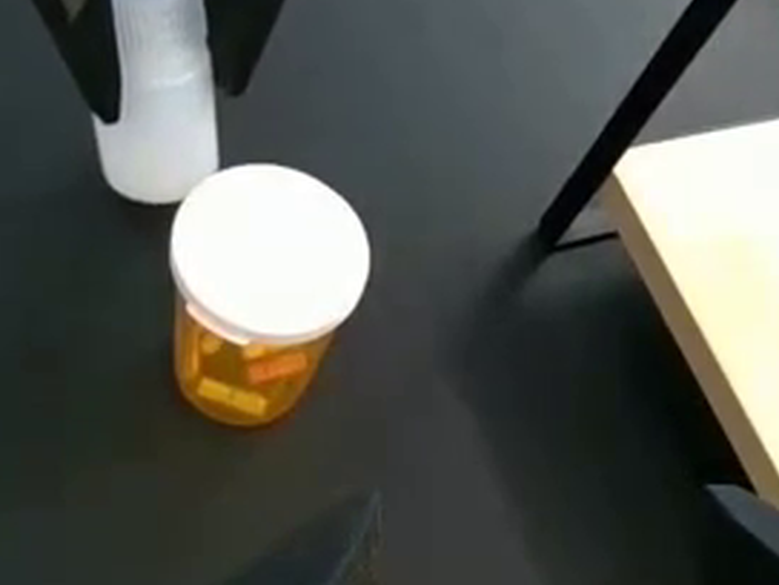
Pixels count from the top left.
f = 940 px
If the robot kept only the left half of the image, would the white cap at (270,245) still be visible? yes
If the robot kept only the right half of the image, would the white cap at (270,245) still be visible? no
